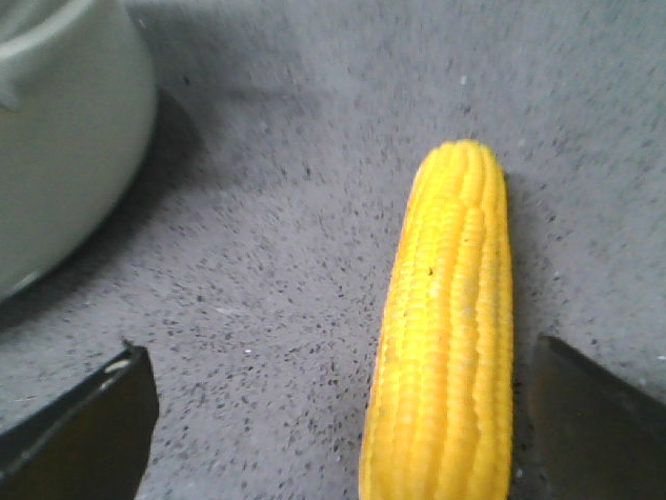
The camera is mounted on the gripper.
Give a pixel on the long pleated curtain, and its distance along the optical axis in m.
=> I don't see a long pleated curtain.
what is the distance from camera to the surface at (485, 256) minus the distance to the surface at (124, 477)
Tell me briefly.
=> Just about 0.108 m.
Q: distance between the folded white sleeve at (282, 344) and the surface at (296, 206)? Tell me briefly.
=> I don't see the folded white sleeve anywhere in the frame.
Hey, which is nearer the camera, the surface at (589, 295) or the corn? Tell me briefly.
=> It looks like the corn is nearer.
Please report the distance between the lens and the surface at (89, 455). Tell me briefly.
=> 0.081 m or so.
